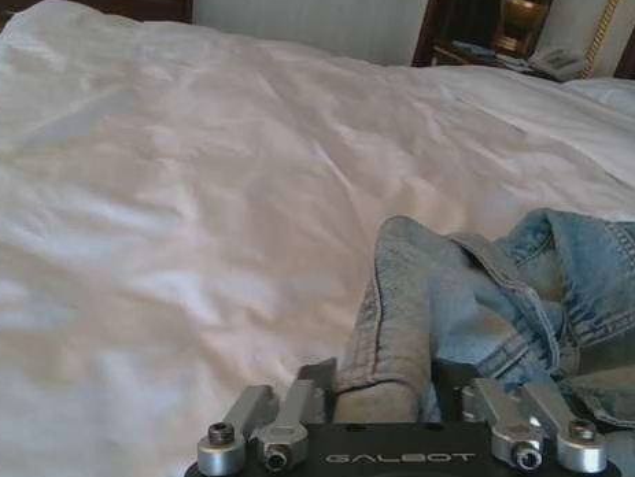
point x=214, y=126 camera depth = 32.2 inches.
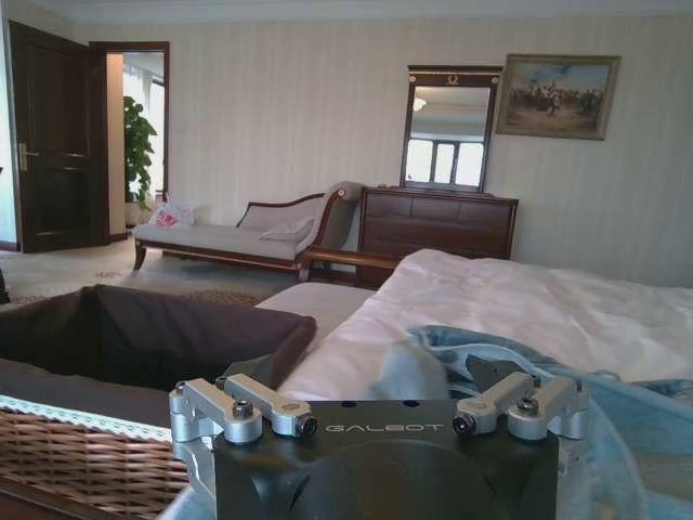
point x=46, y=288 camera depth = 114.4 inches.
